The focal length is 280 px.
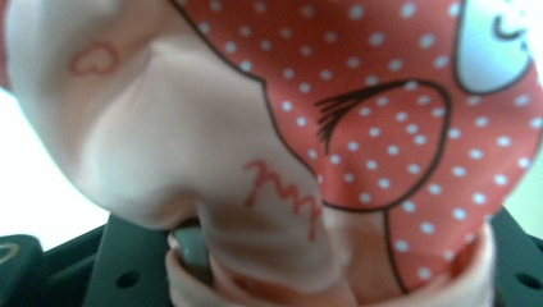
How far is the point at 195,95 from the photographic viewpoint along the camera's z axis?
54 millimetres

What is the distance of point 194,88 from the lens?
0.176ft
